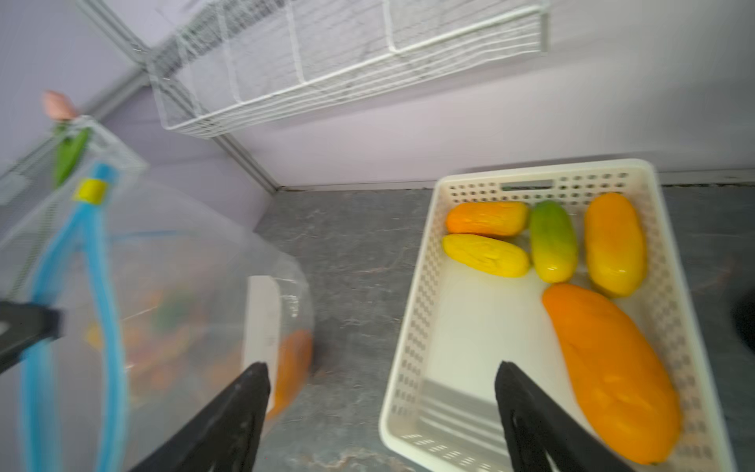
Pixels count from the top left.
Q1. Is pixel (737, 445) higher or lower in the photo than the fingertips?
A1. lower

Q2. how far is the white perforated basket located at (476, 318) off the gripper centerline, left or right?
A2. right 13.1 centimetres

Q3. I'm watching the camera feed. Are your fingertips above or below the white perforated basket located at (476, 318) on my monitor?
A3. below

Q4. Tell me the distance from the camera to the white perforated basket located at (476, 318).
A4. around 36.1 centimetres

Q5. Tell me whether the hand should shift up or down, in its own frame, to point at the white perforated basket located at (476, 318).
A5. down

